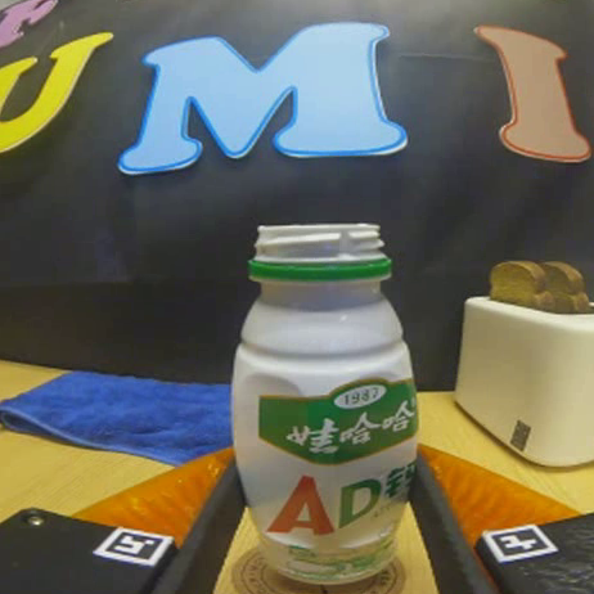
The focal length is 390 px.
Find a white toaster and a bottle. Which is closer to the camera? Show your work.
White toaster: at (562, 379), depth ≈ 24.1 cm
Bottle: at (324, 408), depth ≈ 9.9 cm
Depths: 9.9 < 24.1
Closer: bottle
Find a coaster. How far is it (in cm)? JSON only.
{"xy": [318, 590], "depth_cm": 14.5}
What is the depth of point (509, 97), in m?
0.35
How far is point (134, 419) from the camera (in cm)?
30.0
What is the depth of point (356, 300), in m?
0.10
